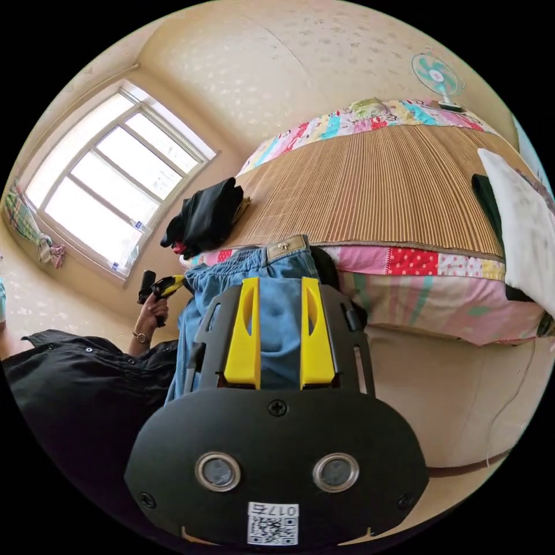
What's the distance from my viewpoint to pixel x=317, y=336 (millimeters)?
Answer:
75 millimeters.
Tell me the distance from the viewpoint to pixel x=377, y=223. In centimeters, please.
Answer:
35.0 centimeters.
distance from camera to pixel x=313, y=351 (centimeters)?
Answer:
6.8 centimeters.
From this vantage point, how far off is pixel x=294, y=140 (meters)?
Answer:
1.063 meters.
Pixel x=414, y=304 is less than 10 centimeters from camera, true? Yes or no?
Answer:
No.
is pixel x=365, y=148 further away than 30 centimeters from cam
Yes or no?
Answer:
Yes.
